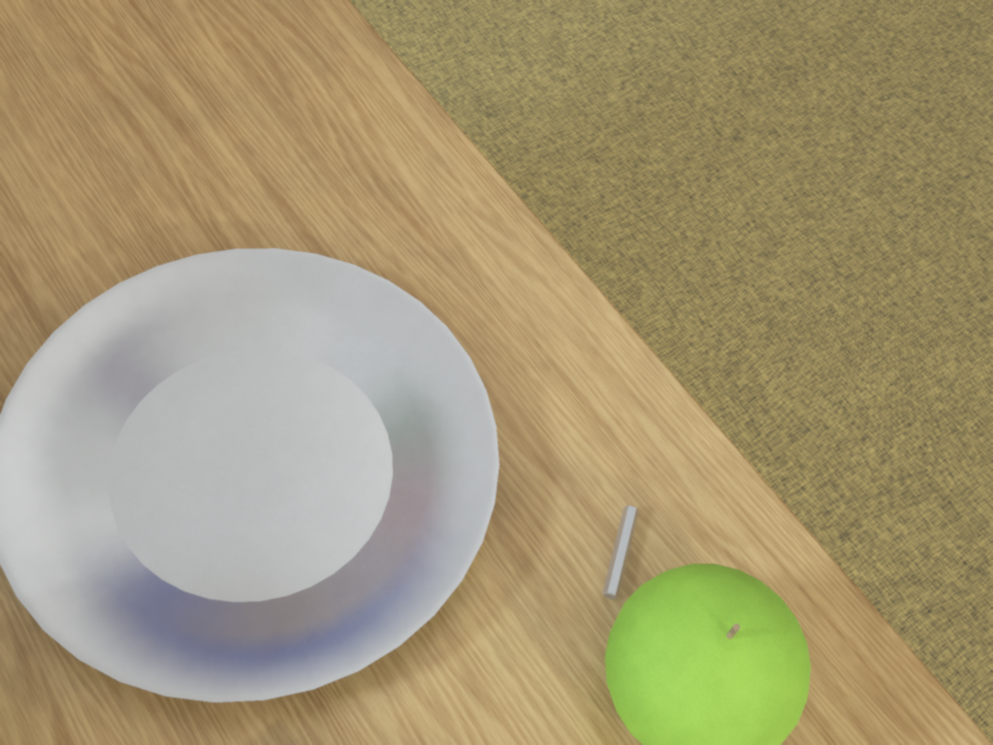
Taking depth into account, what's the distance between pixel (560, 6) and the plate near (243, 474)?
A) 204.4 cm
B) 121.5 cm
B
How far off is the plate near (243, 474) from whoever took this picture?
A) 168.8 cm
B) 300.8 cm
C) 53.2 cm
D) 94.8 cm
C
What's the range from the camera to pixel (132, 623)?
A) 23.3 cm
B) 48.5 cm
B
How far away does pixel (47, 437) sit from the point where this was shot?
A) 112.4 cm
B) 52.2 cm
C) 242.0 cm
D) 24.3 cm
B
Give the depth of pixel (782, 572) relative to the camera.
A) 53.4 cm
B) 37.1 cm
A
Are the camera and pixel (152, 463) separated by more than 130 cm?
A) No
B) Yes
A
